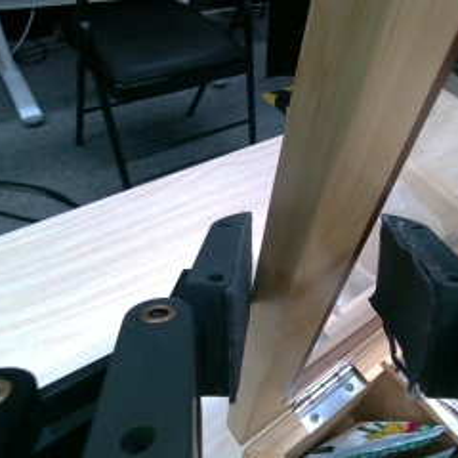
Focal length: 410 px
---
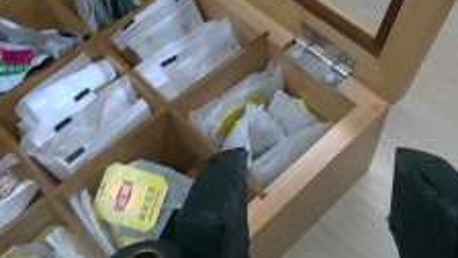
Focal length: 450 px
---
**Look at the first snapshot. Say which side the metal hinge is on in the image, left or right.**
right

